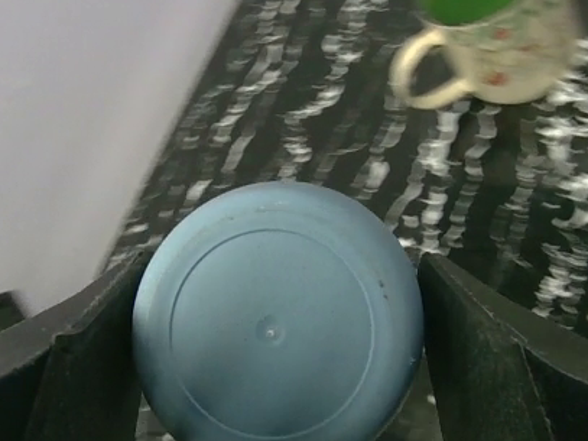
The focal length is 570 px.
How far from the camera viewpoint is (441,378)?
12.8 cm

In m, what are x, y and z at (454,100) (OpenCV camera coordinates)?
(0.147, -0.110, 0.514)

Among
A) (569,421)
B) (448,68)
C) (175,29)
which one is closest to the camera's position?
(569,421)

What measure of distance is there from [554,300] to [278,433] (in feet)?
1.15

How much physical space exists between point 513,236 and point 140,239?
1.480 ft

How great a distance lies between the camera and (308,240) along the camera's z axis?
0.11 metres

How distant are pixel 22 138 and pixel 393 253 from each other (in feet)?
2.25

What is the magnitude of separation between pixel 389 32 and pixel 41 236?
1.657 feet

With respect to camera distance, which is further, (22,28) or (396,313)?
(22,28)

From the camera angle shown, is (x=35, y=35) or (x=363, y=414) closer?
(x=363, y=414)

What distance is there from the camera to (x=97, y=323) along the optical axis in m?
0.10

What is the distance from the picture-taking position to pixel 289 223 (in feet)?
0.35

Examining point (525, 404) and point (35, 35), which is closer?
point (525, 404)

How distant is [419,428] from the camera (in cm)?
42.3

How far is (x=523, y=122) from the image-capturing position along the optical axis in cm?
46.8

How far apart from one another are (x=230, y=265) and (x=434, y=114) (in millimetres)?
451

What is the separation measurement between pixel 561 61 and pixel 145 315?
1.423ft

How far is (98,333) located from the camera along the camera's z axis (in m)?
0.10

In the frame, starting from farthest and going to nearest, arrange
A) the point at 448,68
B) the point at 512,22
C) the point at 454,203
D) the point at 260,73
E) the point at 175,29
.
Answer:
the point at 175,29, the point at 260,73, the point at 448,68, the point at 454,203, the point at 512,22

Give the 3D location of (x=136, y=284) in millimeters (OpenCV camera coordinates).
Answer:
(-35, 14, 126)

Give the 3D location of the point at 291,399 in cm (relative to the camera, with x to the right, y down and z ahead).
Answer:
(-0.1, 3.3, 10.5)

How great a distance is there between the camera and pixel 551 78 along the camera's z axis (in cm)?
45.1

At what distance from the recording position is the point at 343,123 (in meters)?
0.58
